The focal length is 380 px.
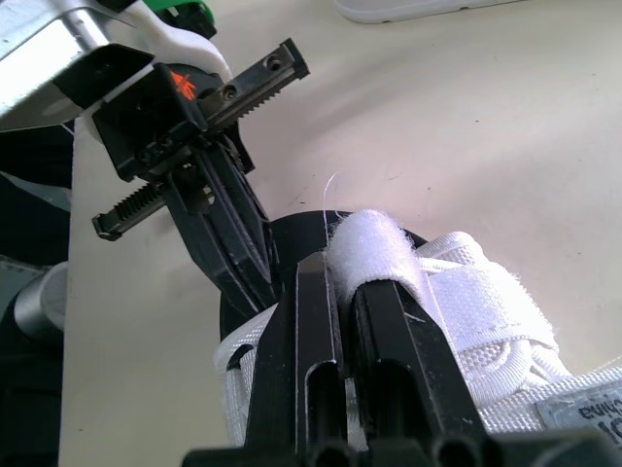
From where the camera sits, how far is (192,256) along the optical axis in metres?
0.142

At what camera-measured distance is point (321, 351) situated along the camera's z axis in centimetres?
6.3

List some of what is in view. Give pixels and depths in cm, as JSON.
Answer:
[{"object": "white strap", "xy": [374, 242], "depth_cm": 8.5}]

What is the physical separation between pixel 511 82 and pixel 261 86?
133mm

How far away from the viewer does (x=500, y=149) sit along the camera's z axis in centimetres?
18.3

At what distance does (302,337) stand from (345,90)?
19.2 cm

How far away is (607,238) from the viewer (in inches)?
6.01

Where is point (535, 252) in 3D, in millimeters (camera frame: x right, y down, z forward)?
(94, 8, 158)

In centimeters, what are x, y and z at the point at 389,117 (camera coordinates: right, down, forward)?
(4.3, -6.5, 21.1)

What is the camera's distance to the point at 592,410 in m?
0.090

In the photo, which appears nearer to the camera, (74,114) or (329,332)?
(329,332)

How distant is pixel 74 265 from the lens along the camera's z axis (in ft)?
0.791

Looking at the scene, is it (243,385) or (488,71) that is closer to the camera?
(243,385)

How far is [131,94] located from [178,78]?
1.7 centimetres

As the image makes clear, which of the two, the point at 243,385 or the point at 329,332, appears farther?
the point at 243,385

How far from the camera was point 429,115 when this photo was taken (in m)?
0.204

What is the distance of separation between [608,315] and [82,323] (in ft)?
0.849

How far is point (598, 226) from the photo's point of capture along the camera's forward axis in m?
0.156
